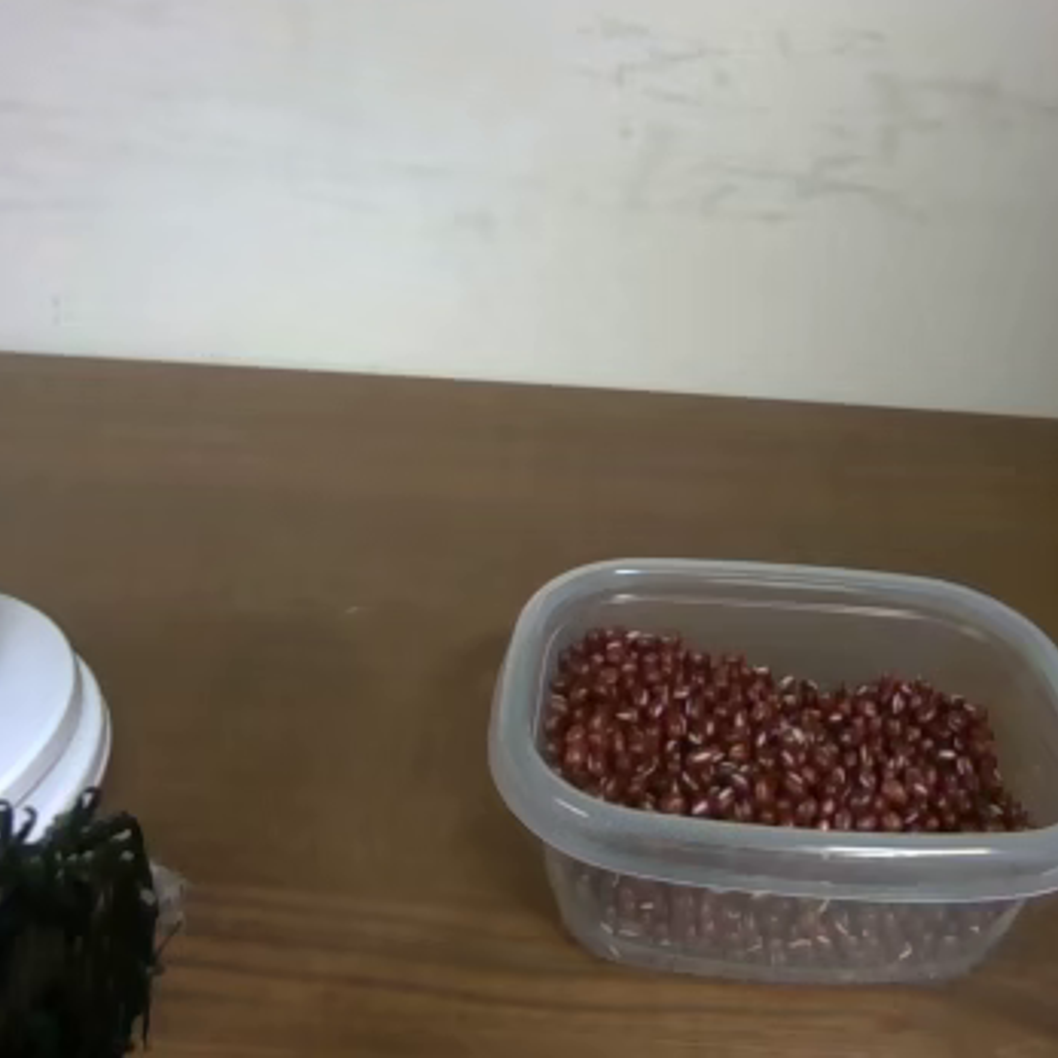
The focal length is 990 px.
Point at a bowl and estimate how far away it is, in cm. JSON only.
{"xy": [766, 904], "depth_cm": 24.3}
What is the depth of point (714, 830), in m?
0.23
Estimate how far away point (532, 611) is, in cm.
29.3
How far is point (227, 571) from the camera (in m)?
0.43
